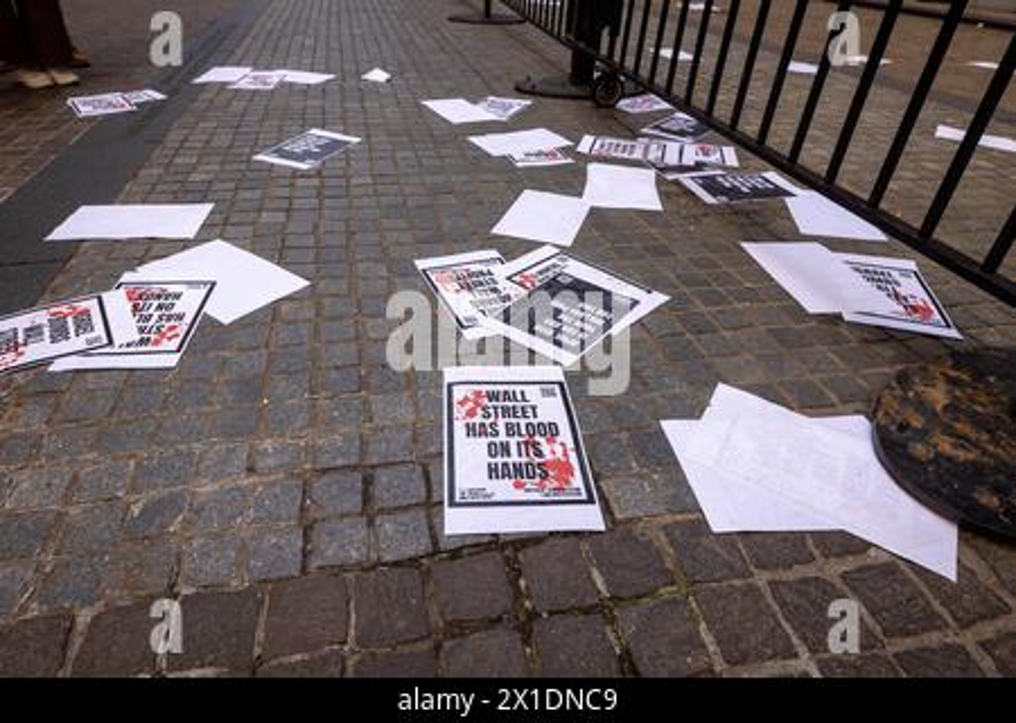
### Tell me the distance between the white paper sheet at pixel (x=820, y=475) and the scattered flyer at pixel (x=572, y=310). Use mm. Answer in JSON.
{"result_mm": 506}

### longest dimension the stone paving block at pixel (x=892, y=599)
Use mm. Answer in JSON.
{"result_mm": 128}

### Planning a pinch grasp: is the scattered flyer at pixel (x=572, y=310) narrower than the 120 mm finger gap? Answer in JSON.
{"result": false}

